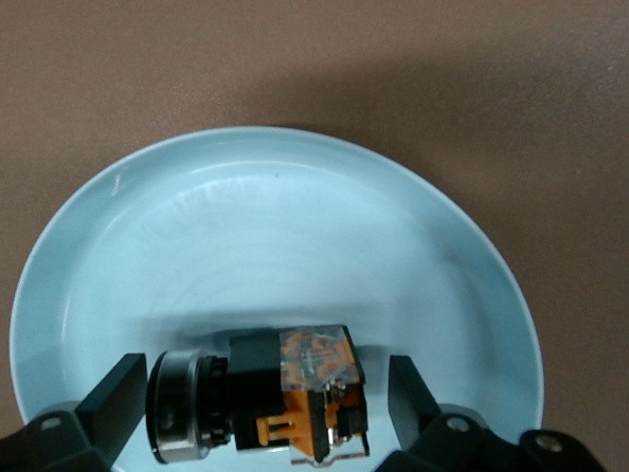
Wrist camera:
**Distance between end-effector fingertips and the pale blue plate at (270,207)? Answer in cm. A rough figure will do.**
7 cm

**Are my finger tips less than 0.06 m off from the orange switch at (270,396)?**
yes

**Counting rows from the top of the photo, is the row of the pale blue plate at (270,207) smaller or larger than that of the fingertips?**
smaller

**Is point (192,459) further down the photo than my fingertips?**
yes

